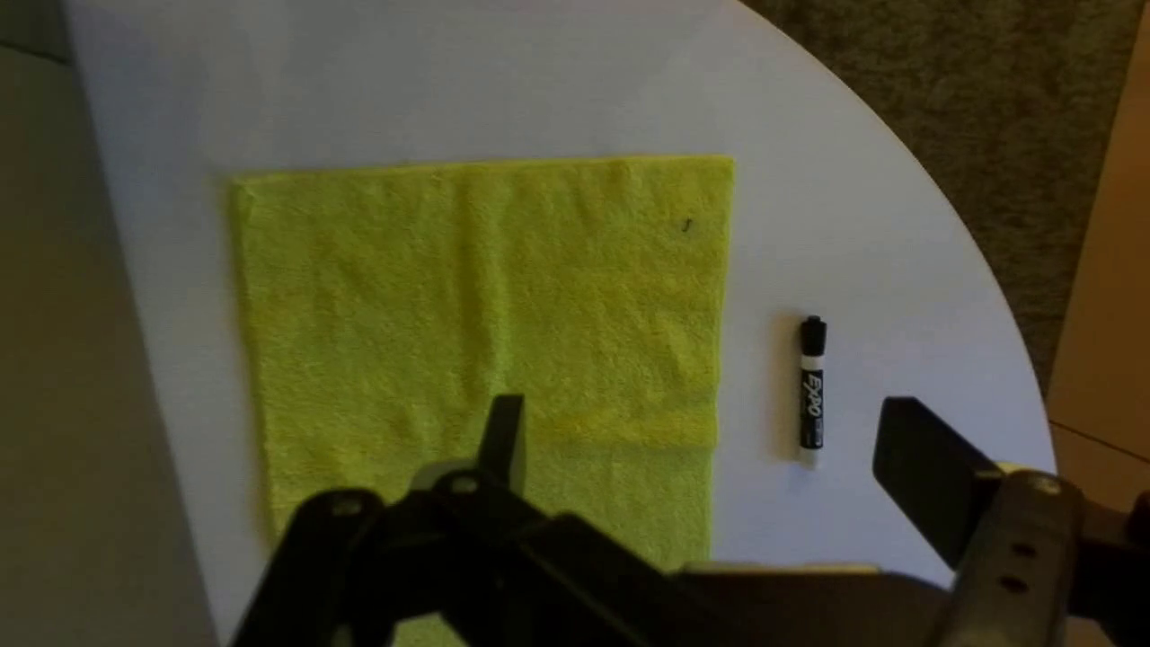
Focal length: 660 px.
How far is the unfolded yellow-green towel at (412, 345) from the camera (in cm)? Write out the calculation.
Actual size: about 32.0 cm
Edge pixels: (243, 336), (720, 363)
Apparent size = sqrt((720 - 243)^2 + (363 - 336)^2) = 478 px
Depth = focal length * actual size / apparent size = 660 * 32.0 / 478 = 44.2 cm
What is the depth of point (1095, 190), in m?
1.432
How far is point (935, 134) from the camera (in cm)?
133.9
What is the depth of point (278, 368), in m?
0.413
